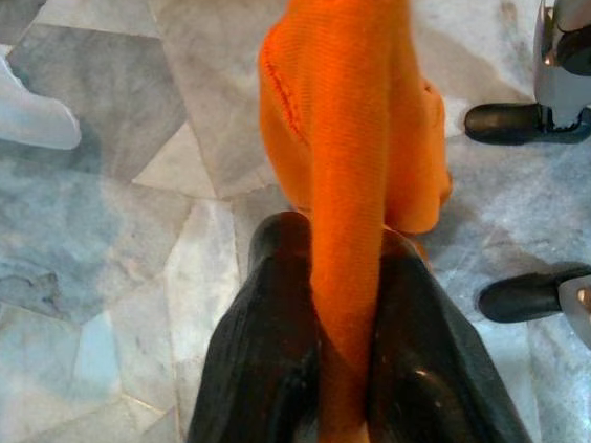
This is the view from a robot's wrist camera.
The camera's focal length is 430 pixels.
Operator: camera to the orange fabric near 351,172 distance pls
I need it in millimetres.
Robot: 61 millimetres
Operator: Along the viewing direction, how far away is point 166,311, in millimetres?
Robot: 788 millimetres
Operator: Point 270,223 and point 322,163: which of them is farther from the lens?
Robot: point 270,223
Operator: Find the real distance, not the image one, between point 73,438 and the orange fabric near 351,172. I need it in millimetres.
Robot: 967 millimetres
